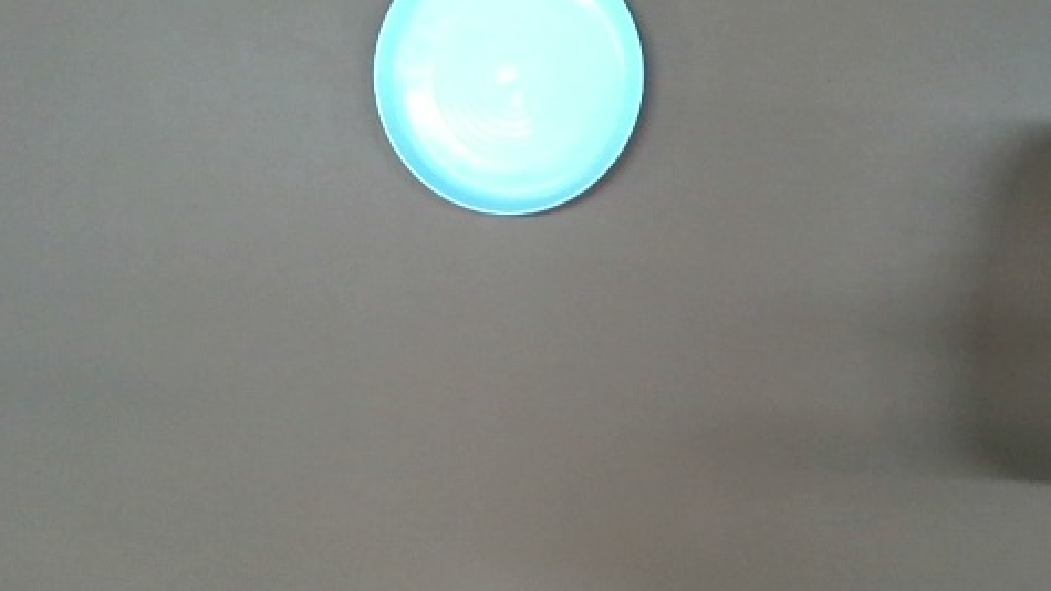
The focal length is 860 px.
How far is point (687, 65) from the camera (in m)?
0.594
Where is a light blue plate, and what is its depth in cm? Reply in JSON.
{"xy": [507, 63], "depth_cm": 59.4}
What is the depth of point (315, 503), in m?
0.663
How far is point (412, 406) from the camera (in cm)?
64.5
